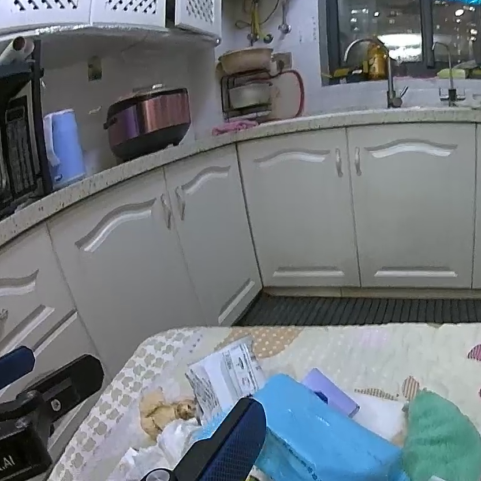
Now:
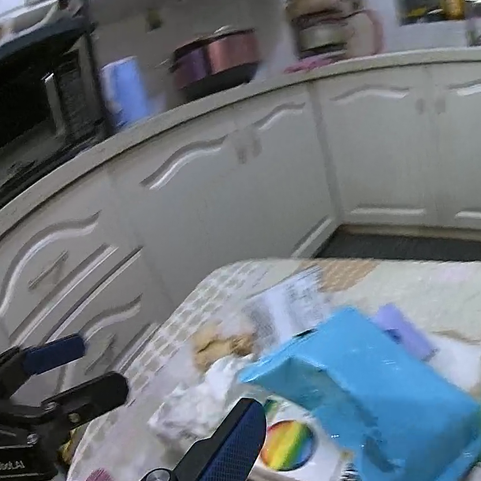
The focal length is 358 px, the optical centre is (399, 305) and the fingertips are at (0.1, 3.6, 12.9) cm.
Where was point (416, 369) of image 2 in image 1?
[344, 423]
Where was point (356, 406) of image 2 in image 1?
[296, 456]
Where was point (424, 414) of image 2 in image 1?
[354, 459]
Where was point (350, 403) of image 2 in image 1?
[291, 454]
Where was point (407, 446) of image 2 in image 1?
out of view
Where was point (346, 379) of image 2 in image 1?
[285, 434]
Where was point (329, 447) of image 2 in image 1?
out of view
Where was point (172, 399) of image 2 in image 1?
[130, 459]
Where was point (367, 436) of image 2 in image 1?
[308, 480]
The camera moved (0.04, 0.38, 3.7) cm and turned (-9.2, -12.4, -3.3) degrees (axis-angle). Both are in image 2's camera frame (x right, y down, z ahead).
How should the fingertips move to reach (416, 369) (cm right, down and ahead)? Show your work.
Same point in image 1: (344, 423)
Lens distortion: small
Without the rotation = (344, 423) rotated by (9.2, 12.4, 3.3) degrees = (418, 360)
Disparity in y = 360 - 369 = -9 px, too small to triangulate
Depth ≈ 18.4 cm
Right of the camera = (x - centre x) × depth / focal length = (416 - 399) × 18.4 / 358 = 0.9 cm
Down from the camera = (y - centre y) × depth / focal length = (369 - 305) × 18.4 / 358 = 3.3 cm
Offset = (right, down, depth) - fingertips = (0.9, 3.3, 18.4) - (0.1, 3.6, 12.9) = (0.8, -0.3, 5.5) cm
Between the fingers? no
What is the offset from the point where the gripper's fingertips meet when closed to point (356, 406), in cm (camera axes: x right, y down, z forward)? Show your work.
Same point in image 1: (296, 456)
Lens distortion: too large to triangulate
Depth ≈ 15.7 cm
Right of the camera ≈ -1.9 cm
Down from the camera ≈ 4.6 cm
Offset = (right, down, depth) - fingertips = (-1.9, 4.6, 15.7) - (0.1, 3.6, 12.9) = (-2.0, 1.0, 2.8) cm
Between the fingers? no
